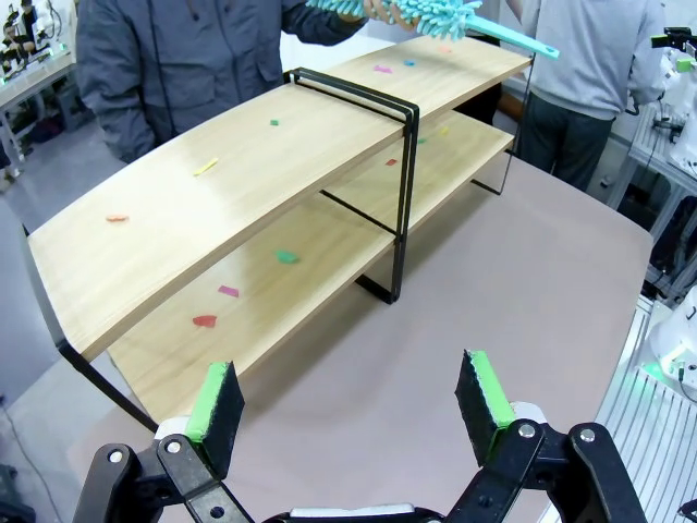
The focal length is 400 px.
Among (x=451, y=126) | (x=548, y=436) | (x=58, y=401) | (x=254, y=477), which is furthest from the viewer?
(x=58, y=401)

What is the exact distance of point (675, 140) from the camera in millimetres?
1474

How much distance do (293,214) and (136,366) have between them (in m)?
0.32

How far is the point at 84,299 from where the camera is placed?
26.6cm

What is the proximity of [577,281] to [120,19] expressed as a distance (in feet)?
3.29

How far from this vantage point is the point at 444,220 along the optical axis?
0.81 m

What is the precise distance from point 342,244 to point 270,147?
0.641ft

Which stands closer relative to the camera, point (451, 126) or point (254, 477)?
point (254, 477)

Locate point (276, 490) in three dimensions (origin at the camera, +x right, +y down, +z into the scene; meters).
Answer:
(-0.098, 0.304, 0.474)

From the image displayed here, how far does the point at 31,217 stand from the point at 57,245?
2.73m

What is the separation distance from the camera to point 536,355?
23.64 inches

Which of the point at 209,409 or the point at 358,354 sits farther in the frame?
the point at 358,354

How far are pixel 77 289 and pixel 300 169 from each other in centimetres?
22.9

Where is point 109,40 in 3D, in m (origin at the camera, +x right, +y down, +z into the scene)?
(-0.429, -0.406, 0.533)

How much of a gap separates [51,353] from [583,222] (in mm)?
2116

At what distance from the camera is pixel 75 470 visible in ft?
1.51

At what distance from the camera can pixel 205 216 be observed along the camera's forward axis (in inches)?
12.79

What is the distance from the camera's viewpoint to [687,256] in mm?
1580

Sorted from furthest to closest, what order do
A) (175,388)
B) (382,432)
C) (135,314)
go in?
1. (382,432)
2. (175,388)
3. (135,314)

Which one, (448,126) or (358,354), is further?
(448,126)

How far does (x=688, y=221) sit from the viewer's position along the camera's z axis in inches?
67.32

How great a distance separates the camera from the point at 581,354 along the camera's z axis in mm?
594

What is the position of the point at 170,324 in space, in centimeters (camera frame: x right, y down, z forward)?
(-22.6, 7.2, 46.6)
